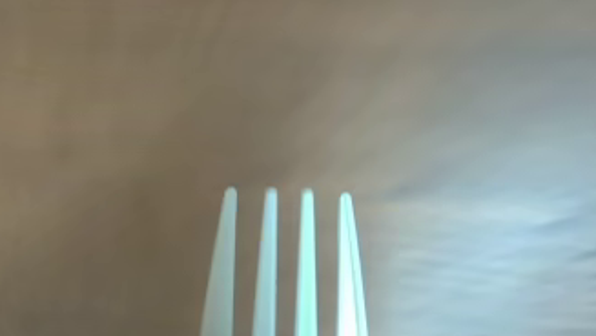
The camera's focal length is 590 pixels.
How far does the spot at pixel <452, 21> lie from the point of view of this shot?
a. 3 in
b. 6 in
c. 13 in
d. 26 in
c
how far away is the spot at pixel <256, 143> from the spot at pixel <6, 214>
a. 2 in
b. 3 in
c. 6 in
c
I need to know if the spot at pixel <447, 278> is closer than 25 in to the camera.
a. Yes
b. No
a
Tell me the distance from the viewpoint to the spot at pixel <61, 73>.
a. 7 in
b. 2 in
c. 13 in
d. 3 in
c
the spot at pixel <308, 220> further than 9 in from cam
a. No
b. Yes
b
What's the camera depth reading for the spot at pixel <86, 243>?
a. 20 in
b. 12 in
b
